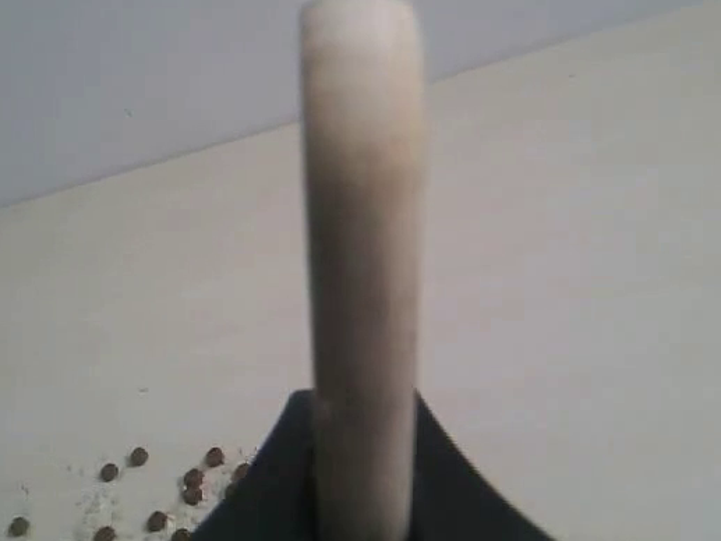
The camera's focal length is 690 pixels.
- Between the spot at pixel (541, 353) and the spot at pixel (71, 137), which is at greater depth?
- the spot at pixel (71, 137)
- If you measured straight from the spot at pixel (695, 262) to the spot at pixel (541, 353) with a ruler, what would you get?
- 7.6 cm
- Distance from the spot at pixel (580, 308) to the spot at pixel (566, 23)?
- 24.8 cm
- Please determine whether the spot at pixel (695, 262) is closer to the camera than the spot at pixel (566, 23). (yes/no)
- yes
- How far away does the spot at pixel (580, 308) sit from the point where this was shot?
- 29.4 cm
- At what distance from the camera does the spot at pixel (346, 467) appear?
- 7.4 cm
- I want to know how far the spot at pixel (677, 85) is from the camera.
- 38.8 cm
